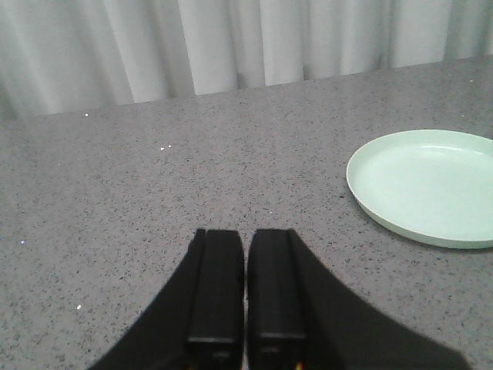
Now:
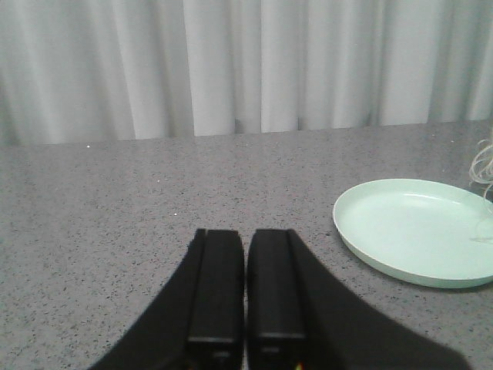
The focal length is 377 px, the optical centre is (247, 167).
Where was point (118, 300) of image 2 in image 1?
[132, 280]
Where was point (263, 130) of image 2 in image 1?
[267, 83]
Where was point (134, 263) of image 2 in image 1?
[145, 240]
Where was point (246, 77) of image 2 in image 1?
[245, 26]
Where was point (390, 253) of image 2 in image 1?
[408, 213]
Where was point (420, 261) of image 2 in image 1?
[440, 220]
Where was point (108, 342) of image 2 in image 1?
[125, 325]
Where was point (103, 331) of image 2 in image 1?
[120, 314]
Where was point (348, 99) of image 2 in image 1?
[357, 41]
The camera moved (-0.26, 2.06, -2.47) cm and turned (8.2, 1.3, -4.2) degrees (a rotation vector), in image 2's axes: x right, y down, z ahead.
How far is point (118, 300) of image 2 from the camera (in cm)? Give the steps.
In image 1: (132, 280)
Lens distortion: small
Corrected for the turn = (132, 280) rotated by (-8.2, -1.3, 4.2) degrees = (105, 333)
Disparity in y = 333 − 300 = 33 px
Pixels from centre = 333 − 167 = 166 px
Depth = (focal length × move down − pixels from centre × move ahead) / disparity = (377 × 2.06 − 166 × (-2.47)) / 33 = (776.62 − (-410.02)) / 33 = 1186.64 / 33 = 36.0 cm
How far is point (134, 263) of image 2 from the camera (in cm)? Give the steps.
In image 1: (145, 240)
Lens distortion: small
Corrected for the turn = (145, 240) rotated by (-8.2, -1.3, 4.2) degrees = (124, 290)
Disparity in y = 290 − 263 = 27 px
Pixels from centre = 290 − 167 = 123 px
Depth = (focal length × move down − pixels from centre × move ahead) / disparity = (377 × 2.06 − 123 × (-2.47)) / 27 = (776.62 − (-303.81)) / 27 = 1080.43 / 27 = 40.0 cm
